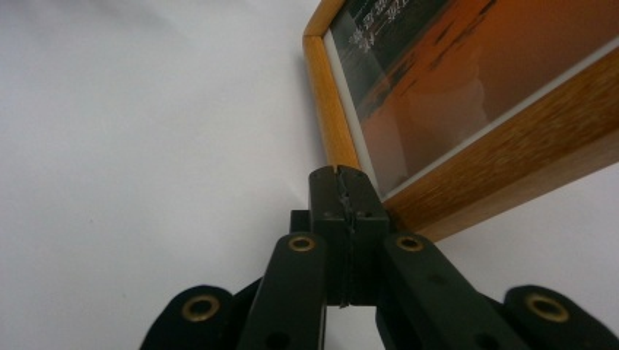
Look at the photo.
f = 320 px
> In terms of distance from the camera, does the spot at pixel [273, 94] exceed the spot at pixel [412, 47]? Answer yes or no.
Yes.
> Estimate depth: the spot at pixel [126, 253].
I'd say 115 millimetres.
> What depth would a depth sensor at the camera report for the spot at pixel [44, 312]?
It's about 103 millimetres away.
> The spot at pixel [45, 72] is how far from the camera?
Its depth is about 155 millimetres.
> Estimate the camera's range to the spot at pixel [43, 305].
Approximately 105 millimetres.
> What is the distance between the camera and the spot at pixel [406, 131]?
Estimated at 102 millimetres.
